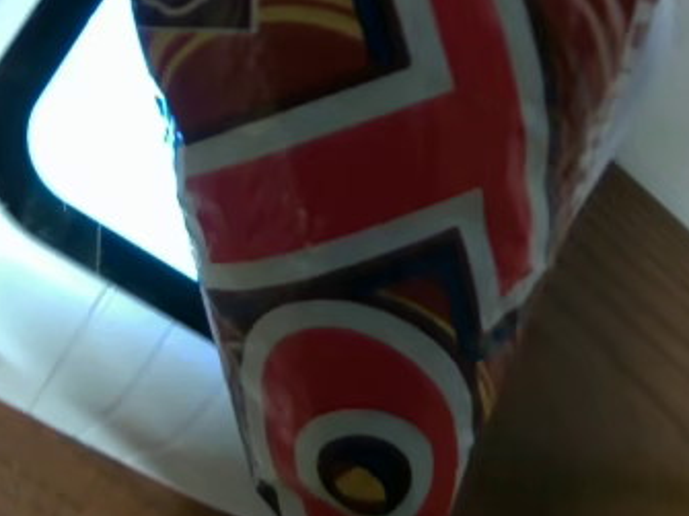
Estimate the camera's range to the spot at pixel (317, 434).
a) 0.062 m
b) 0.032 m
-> a
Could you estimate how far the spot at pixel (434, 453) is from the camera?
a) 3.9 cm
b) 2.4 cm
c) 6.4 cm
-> c
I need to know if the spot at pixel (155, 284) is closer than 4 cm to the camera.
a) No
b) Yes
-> a
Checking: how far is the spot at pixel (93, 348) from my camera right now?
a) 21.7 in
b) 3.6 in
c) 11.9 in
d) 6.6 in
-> b
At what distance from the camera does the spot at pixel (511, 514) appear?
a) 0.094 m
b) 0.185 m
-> b
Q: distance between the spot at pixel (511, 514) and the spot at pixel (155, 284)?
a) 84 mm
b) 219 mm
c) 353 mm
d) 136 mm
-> d
